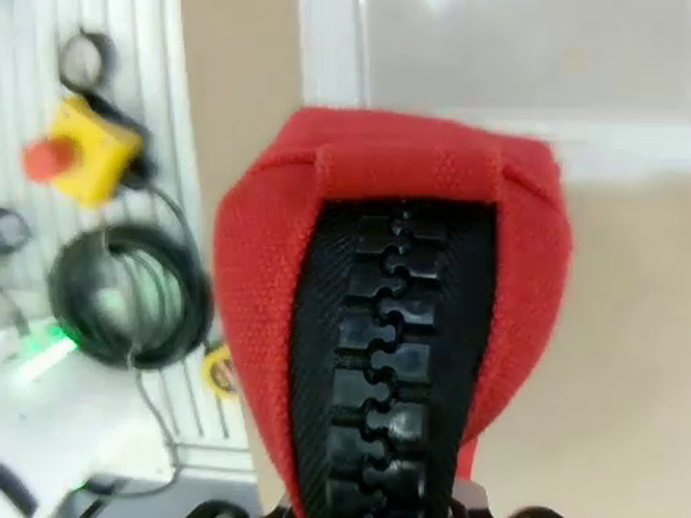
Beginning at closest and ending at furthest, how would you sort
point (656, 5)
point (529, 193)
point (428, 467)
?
1. point (428, 467)
2. point (529, 193)
3. point (656, 5)

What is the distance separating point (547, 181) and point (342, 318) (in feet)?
0.16

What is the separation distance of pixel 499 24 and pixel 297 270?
254 millimetres

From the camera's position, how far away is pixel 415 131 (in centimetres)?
10.9

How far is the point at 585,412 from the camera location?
35.2 centimetres

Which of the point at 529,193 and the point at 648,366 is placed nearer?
the point at 529,193

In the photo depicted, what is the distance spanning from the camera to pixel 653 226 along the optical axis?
30.3cm

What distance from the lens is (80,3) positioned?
461 millimetres

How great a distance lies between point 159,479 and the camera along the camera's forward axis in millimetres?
615

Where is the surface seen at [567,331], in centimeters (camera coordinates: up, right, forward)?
(-4.4, 13.7, 33.5)

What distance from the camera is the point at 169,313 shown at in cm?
52.9

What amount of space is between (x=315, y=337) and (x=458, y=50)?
256 millimetres

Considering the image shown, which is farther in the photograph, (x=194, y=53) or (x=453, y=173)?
(x=194, y=53)

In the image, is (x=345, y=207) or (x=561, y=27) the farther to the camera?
(x=561, y=27)

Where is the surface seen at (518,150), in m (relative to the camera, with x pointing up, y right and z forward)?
(0.020, 0.031, 0.101)

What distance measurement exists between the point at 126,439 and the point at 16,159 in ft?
1.05

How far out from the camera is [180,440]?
1.967ft

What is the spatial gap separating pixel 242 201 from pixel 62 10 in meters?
0.51

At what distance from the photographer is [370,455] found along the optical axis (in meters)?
0.07

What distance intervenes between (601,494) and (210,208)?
342 millimetres

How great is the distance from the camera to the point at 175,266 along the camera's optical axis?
50.4 cm

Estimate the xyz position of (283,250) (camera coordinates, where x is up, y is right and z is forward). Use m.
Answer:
(0.001, -0.009, 0.081)

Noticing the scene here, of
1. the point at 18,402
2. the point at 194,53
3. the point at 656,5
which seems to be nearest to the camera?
the point at 656,5
